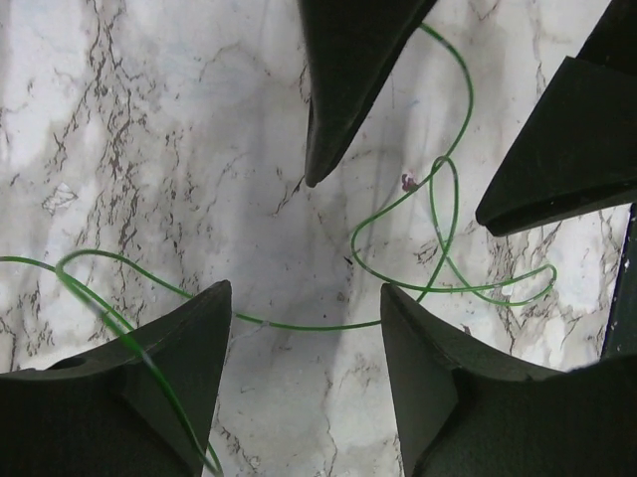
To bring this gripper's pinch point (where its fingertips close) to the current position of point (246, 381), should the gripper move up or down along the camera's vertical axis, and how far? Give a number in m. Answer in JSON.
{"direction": "down", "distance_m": 0.039}

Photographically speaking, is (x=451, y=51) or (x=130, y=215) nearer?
(x=130, y=215)

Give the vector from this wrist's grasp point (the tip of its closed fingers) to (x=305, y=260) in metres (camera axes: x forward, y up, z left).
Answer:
(0.019, 0.011, 0.000)

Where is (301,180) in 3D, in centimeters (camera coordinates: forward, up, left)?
(16.6, 2.7, 0.9)

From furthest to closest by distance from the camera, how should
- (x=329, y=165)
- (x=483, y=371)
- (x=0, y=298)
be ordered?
(x=0, y=298), (x=329, y=165), (x=483, y=371)

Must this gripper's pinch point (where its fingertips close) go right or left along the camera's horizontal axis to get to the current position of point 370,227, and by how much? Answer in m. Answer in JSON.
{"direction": "right", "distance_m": 0.029}

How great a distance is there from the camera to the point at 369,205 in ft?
0.575

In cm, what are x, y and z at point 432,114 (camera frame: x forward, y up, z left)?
(18.2, 6.0, -5.2)

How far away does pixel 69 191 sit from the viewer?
5.59 inches

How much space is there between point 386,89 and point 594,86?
0.304ft

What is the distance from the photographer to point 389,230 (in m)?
0.179

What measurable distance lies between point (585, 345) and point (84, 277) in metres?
0.250

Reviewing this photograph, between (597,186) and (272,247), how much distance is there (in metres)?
0.114

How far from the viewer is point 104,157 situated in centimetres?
14.5

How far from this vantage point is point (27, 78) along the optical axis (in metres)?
0.137

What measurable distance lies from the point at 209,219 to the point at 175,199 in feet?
0.049

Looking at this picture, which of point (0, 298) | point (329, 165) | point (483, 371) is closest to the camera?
point (483, 371)

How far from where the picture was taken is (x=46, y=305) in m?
0.141

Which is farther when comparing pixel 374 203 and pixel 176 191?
pixel 374 203

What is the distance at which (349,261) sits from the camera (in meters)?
0.174

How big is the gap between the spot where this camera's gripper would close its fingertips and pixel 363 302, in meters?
0.038

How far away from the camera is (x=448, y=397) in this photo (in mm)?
69

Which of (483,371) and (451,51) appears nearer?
(483,371)

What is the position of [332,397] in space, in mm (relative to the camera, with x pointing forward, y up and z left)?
(174, -69, -5)

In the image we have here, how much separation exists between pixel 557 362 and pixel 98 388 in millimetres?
225

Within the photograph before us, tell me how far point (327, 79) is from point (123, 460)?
76 millimetres

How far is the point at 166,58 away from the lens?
0.490 ft
